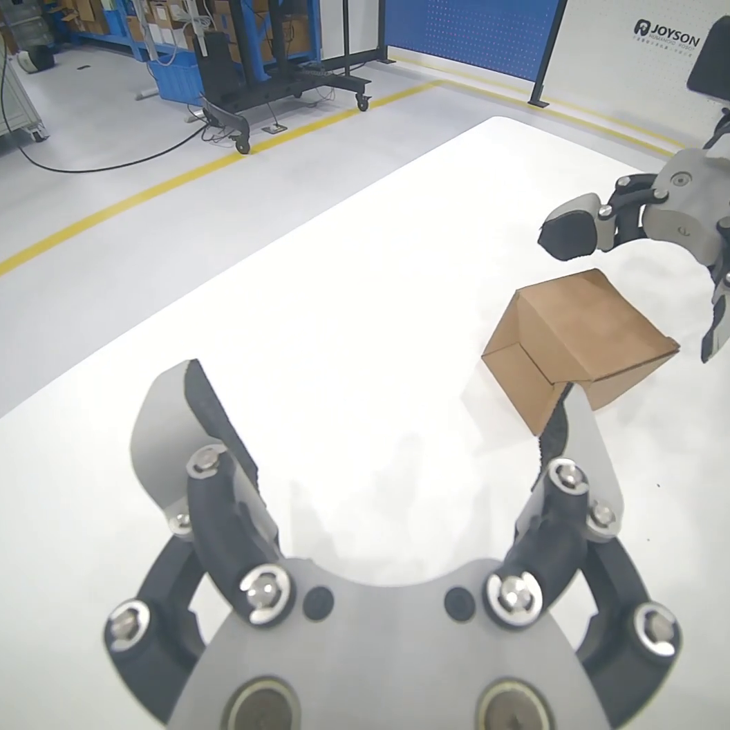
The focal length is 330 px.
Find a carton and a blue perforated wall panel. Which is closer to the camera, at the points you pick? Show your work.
Carton: pixel (580, 332), depth ≈ 20.7 cm
Blue perforated wall panel: pixel (469, 28), depth ≈ 242.8 cm
Compare the depths: 20.7 < 242.8
Closer to the camera: carton
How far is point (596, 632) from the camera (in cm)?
6.8
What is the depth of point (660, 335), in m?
0.211
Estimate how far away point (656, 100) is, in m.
2.095
